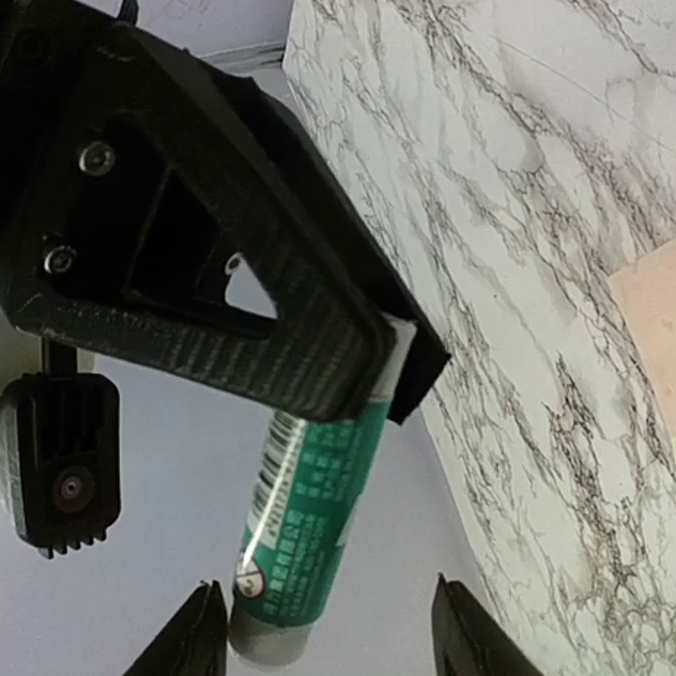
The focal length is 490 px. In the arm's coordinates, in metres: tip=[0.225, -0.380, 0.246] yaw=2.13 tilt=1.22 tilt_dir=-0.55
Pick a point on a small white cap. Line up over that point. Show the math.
Small white cap: at (269, 647)
Spot straight below the gripper: (330, 608)
Gap right in the image ≈ 0.003 m
Gap up in the image ≈ 0.001 m
Image right, in the arm's axes = (cos(yaw), sin(yaw)) = (cos(2.13), sin(2.13)) = (-0.531, 0.848)
Image up, in the arm's axes = (-sin(yaw), cos(yaw)) = (-0.848, -0.531)
Move = gap right × image right + gap up × image up = 0.003 × (-0.531, 0.848) + 0.001 × (-0.848, -0.531) = (-0.002, 0.002) m
New position = tip + move = (0.225, -0.380) + (-0.002, 0.002) = (0.223, -0.378) m
Distance to move = √((-0.002)² + 0.002²) = 0.003 m
Lined up already (within 0.02 m)? 0.003 < 0.02, so yes
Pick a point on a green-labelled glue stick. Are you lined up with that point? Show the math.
Green-labelled glue stick: at (314, 465)
Spot straight below the gripper: (330, 608)
Gap right in the image ≈ -0.016 m
Gap up in the image ≈ 0.035 m
Image right, in the arm's axes = (cos(yaw), sin(yaw)) = (cos(2.13), sin(2.13)) = (-0.531, 0.848)
Image up, in the arm's axes = (-sin(yaw), cos(yaw)) = (-0.848, -0.531)
Move = gap right × image right + gap up × image up = -0.016 × (-0.531, 0.848) + 0.035 × (-0.848, -0.531) = (-0.021, -0.032) m
New position = tip + move = (0.225, -0.380) + (-0.021, -0.032) = (0.204, -0.412) m
Distance to move = √((-0.021)² + (-0.032)²) = 0.038 m
Lined up (within 0.02 m)? 0.038 ≥ 0.02, so no
